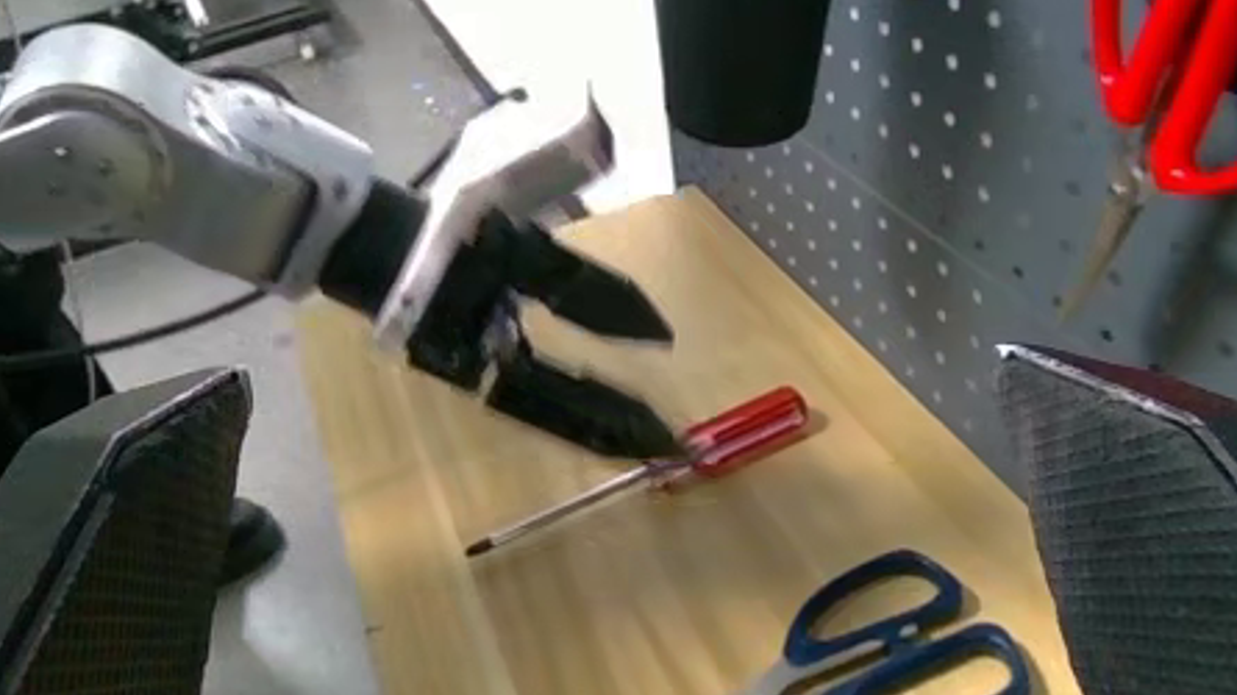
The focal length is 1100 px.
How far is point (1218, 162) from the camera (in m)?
0.30
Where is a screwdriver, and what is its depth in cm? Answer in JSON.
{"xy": [771, 423], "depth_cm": 53.4}
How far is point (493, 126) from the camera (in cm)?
37.3
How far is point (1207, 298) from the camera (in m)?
0.33
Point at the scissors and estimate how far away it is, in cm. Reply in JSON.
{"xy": [1160, 93], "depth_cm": 28.5}
